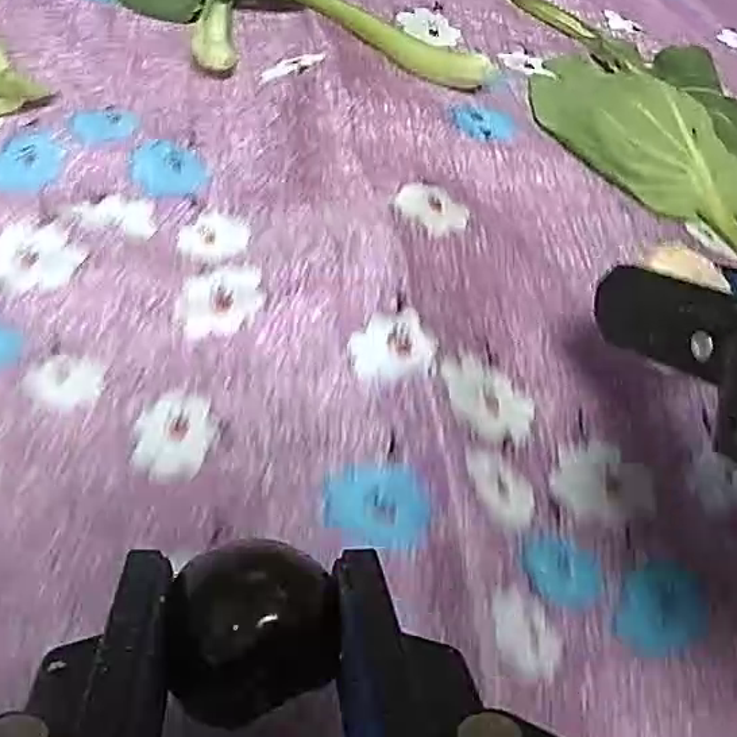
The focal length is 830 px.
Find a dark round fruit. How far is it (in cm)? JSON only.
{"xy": [251, 614], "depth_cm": 10.6}
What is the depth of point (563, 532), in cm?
16.7
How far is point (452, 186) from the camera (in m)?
0.24
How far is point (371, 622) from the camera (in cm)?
9.9
